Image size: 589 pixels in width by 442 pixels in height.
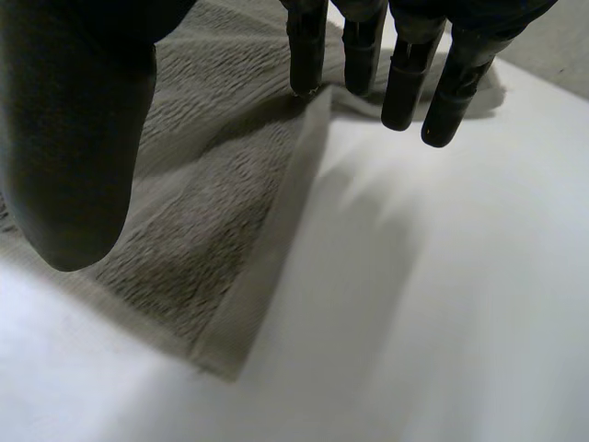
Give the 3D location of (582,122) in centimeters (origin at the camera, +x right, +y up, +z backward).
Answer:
(34.6, 11.3, -42.7)

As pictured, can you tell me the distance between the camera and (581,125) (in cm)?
42.2

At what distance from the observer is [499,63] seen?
48.8 cm

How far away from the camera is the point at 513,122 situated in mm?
391

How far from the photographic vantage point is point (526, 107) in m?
0.421

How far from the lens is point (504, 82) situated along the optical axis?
17.84 inches

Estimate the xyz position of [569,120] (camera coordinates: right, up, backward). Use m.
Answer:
(0.330, 0.116, -0.426)

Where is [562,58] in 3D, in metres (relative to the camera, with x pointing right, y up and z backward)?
(0.356, 0.209, -0.471)

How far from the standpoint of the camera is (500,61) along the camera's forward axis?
495 mm

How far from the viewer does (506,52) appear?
500 mm

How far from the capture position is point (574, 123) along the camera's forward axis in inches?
16.59

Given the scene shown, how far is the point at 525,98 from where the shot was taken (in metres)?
0.436
